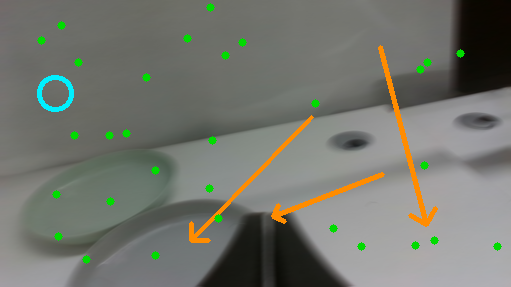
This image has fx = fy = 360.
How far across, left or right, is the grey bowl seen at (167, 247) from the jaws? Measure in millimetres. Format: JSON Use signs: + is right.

{"right_mm": -98}

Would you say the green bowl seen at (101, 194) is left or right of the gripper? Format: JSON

{"result": "left"}

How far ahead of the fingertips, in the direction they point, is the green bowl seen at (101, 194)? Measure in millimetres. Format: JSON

{"result_mm": 336}

